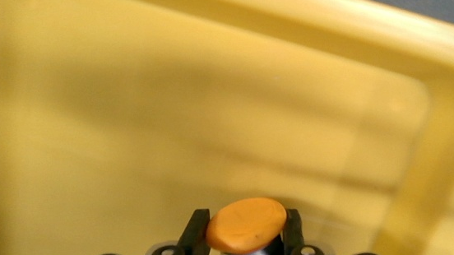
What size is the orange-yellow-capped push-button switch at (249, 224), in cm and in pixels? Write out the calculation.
Actual span ≈ 3.8 cm
Endpoints: (207, 239), (285, 213)
Span in pixels = √((285 - 207)² + (239 - 213)²) = 82 px
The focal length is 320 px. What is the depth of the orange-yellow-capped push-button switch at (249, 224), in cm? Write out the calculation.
Depth = focal length × actual span / span in pixels = 320 × 3.8 / 82 = 14.8 cm
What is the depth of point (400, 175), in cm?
16.3
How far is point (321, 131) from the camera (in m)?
0.161
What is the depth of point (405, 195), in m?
0.162
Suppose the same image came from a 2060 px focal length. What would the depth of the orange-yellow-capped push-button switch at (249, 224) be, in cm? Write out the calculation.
Depth = focal length × actual span / span in pixels = 2060 × 3.8 / 82 = 95.5 cm
